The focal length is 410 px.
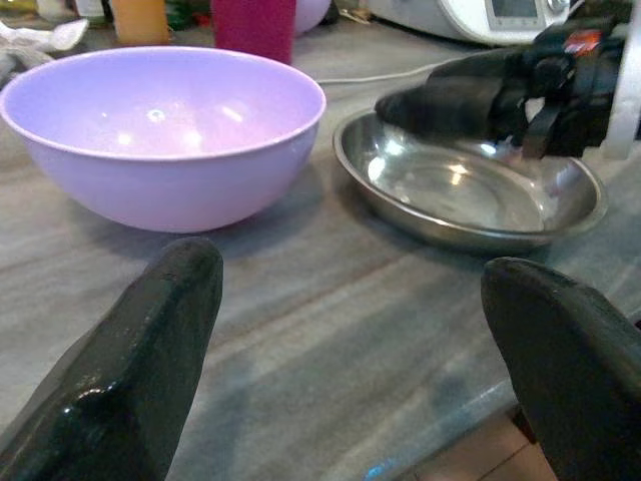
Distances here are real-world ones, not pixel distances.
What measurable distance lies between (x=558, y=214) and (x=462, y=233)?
8.6cm

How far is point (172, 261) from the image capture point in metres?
0.081

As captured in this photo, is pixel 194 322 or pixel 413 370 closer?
pixel 194 322

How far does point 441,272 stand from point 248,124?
0.473ft

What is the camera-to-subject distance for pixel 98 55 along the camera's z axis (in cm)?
22.1

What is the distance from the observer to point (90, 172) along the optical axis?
146 millimetres

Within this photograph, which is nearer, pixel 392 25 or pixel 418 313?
pixel 418 313

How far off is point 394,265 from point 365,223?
3.5cm

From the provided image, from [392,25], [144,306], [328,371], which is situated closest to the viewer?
[144,306]

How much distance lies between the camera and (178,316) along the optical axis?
0.230 feet

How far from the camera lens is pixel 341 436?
0.134 m

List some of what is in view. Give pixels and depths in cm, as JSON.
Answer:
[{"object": "dish", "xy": [461, 191], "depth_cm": 25.5}, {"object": "bowl", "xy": [161, 130], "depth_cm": 24.4}]

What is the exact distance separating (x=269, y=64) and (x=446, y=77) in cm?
10.3

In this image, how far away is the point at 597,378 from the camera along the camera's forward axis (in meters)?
0.062

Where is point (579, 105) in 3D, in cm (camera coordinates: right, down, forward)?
(11.0, -5.8, 17.2)

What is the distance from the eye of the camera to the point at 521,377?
8.3cm

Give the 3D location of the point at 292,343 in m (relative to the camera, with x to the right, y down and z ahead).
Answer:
(-0.012, 0.041, 0.160)

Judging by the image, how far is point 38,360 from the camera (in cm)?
14.3
